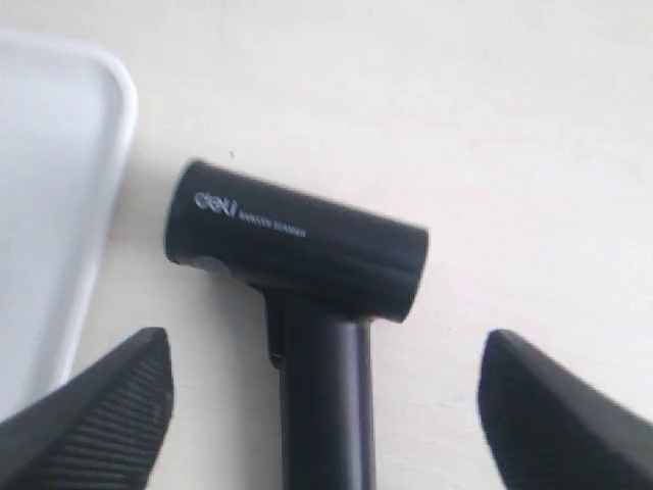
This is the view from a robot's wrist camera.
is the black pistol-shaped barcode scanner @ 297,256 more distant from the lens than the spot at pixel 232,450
no

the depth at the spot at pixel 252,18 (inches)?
around 10.0 inches

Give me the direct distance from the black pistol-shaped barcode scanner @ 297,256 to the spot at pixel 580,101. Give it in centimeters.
around 16.6 centimeters

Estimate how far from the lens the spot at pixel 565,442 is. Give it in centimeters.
around 7.7 centimeters

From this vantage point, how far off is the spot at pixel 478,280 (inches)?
around 9.4 inches

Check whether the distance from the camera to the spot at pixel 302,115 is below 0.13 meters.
no

